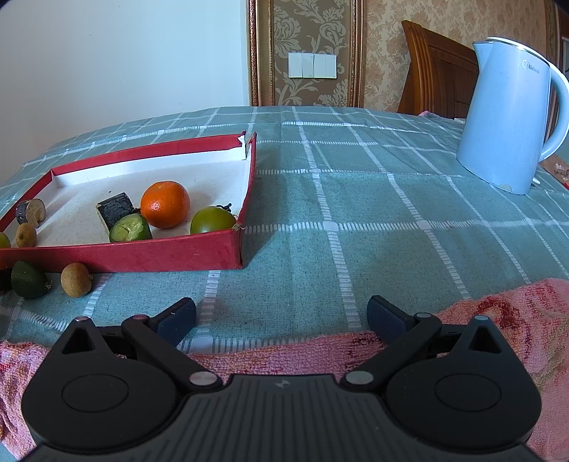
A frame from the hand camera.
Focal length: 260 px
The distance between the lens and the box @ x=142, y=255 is 6 inches.
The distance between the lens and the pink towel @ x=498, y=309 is 5 inches.
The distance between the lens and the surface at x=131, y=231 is 6 inches.
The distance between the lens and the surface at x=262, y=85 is 28 inches.
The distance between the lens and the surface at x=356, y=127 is 17 inches.
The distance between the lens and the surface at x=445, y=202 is 10 inches.
